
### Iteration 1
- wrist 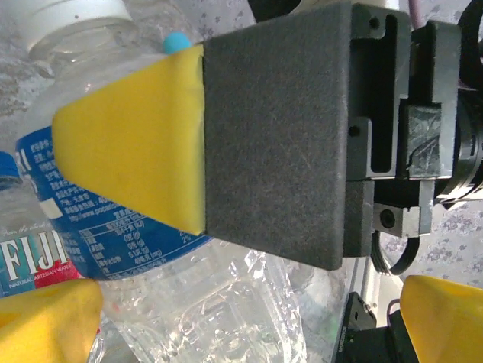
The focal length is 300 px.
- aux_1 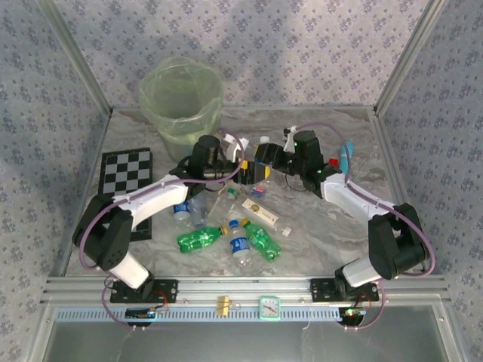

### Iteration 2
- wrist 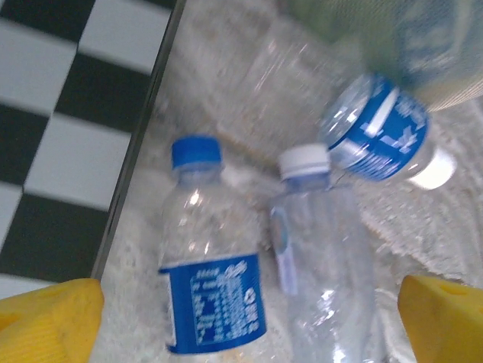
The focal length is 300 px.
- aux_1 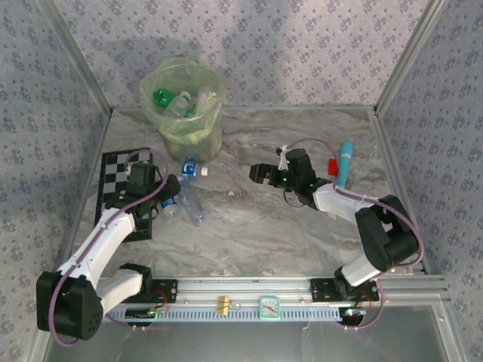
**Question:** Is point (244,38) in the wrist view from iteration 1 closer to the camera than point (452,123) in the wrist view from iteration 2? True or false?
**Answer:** True

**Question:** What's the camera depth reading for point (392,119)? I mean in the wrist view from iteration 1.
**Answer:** 7.0 cm

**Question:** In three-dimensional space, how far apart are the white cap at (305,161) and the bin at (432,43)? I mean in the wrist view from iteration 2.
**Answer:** 9.7 cm

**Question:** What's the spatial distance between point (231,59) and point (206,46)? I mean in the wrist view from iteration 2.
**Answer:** 2.1 cm

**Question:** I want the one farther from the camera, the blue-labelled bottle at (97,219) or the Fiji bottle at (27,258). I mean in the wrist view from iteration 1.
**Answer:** The Fiji bottle

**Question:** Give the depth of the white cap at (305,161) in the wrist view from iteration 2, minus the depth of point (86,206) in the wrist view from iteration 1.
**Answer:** 10.1 cm

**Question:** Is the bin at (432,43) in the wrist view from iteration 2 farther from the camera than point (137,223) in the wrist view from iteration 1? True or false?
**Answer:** True

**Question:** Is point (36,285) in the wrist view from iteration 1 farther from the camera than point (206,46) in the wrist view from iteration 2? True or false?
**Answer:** False

